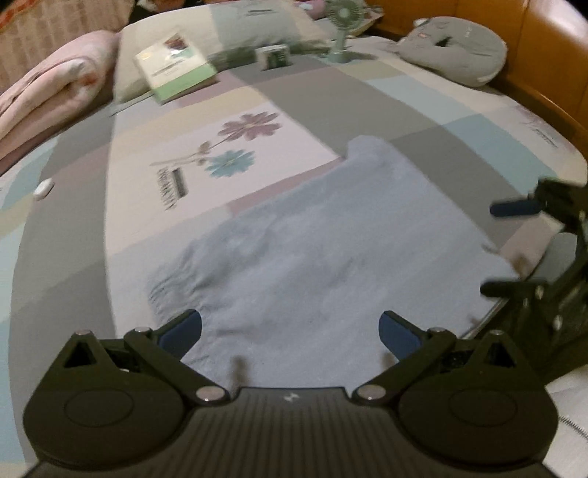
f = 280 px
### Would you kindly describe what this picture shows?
A blue-grey cloth lies spread on a bed with a patchwork-patterned sheet, with pillows and a few small items farther back and dark gripper parts in the foreground.

### Say the depth of the grey cushion at (456, 55). Use cm.
52.8

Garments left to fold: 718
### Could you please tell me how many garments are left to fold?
There are 718 garments left to fold.

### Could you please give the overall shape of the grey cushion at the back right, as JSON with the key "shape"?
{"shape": "rounded"}

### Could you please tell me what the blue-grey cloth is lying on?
The bed

### The light blue fuzzy garment at (331, 250) and the spot at pixel (210, 20): how much farther off is the second one (cm)?
32.1

